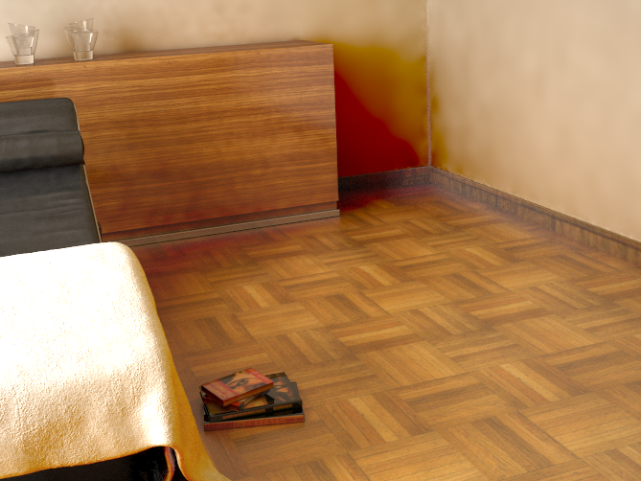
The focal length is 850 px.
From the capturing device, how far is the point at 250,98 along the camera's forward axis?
4080 mm

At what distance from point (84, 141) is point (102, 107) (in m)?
0.17

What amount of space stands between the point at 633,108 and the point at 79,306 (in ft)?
7.88

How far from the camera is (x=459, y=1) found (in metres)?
4.48

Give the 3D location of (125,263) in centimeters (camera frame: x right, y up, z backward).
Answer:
(-52, -6, -226)

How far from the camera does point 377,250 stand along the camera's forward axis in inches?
153

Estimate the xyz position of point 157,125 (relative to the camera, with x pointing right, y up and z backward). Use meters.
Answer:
(-0.77, 0.54, -3.94)

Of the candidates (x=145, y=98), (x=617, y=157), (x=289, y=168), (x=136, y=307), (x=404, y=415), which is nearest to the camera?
(x=136, y=307)

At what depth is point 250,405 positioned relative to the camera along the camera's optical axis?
2470 mm

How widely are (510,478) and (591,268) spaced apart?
160 centimetres

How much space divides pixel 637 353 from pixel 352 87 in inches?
95.4

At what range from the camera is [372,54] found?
4.74m

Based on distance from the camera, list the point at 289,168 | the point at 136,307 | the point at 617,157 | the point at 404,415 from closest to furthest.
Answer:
the point at 136,307, the point at 404,415, the point at 617,157, the point at 289,168

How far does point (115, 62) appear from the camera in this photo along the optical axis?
3785mm

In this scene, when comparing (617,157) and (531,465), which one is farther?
(617,157)

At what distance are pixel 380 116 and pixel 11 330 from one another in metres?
3.19

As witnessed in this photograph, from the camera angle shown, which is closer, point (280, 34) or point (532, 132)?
point (532, 132)

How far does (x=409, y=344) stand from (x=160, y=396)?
1.15 meters

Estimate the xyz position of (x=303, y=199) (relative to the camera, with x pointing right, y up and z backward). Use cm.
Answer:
(-9, 21, -433)

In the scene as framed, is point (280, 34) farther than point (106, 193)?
Yes

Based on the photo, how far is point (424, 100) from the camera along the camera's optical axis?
4949mm

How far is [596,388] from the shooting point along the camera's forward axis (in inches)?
103

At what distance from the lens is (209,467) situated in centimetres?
215
